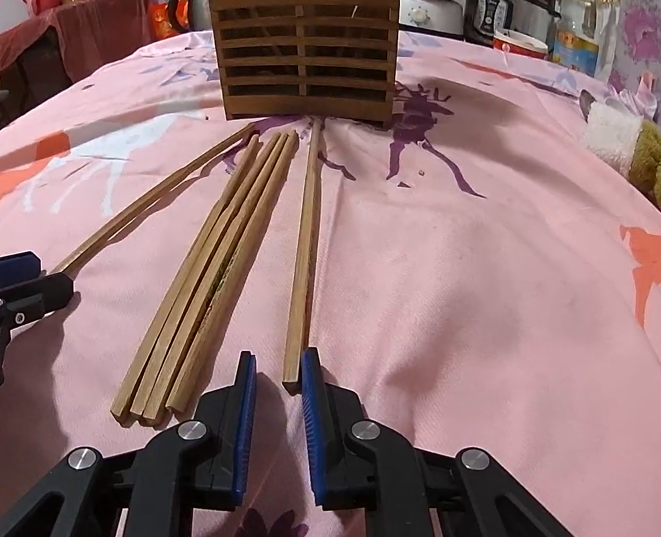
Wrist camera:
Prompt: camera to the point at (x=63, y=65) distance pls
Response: The point at (x=63, y=65) sits about 1.122m away.

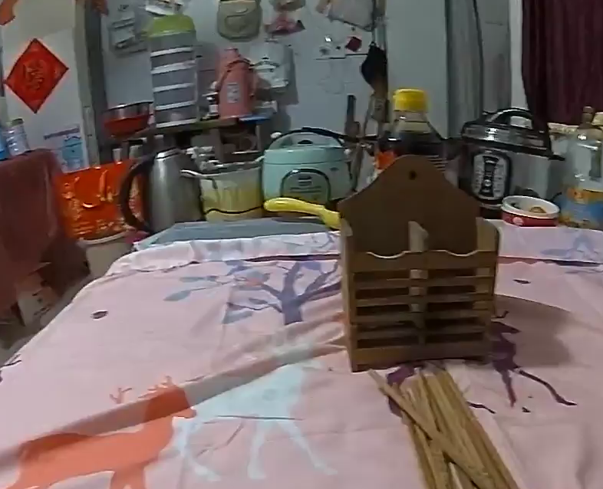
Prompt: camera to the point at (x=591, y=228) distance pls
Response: The point at (x=591, y=228) sits about 0.870m away.

